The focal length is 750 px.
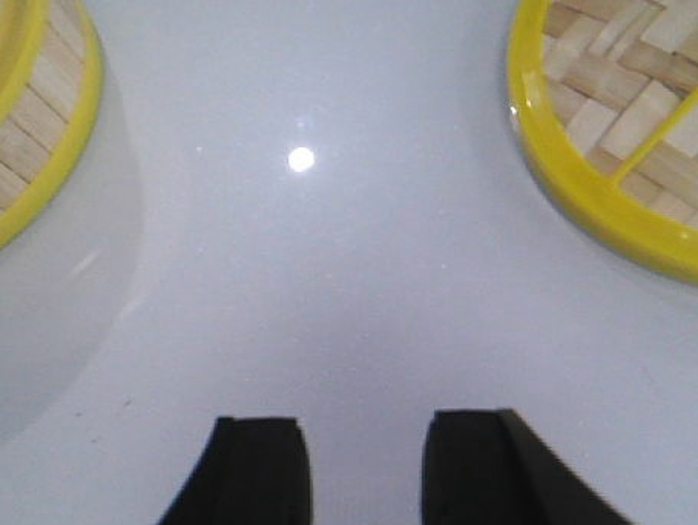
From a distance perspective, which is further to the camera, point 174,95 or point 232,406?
point 174,95

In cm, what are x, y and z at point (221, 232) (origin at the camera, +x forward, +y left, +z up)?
(36.0, 6.1, 1.4)

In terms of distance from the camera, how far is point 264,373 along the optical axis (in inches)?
12.95

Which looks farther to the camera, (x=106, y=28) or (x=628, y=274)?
(x=106, y=28)

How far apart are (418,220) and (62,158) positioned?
0.179 metres

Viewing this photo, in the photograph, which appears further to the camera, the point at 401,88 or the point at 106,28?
the point at 106,28

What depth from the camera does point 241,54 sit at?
1.304 feet

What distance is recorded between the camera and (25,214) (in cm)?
37.0

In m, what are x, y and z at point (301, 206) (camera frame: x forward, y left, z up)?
(0.357, 0.022, 0.026)

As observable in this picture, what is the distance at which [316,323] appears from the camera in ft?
1.092

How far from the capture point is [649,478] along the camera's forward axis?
0.284 metres

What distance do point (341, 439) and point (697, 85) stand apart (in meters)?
0.202

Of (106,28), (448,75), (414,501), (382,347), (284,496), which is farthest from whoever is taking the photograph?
(106,28)

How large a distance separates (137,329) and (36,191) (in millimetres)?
87

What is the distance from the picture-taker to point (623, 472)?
28.7 centimetres

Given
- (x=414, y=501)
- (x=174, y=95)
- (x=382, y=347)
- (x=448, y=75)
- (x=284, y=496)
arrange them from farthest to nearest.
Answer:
(x=174, y=95) → (x=448, y=75) → (x=382, y=347) → (x=414, y=501) → (x=284, y=496)

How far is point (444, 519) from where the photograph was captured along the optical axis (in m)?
0.093

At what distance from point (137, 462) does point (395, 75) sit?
0.216m

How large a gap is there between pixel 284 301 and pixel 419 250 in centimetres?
6.5

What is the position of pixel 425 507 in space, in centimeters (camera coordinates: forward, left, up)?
(10.2, -1.0, -3.3)

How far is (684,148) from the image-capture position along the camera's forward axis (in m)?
0.300

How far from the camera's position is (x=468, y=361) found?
1.029 feet

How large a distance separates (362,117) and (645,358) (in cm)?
16.9
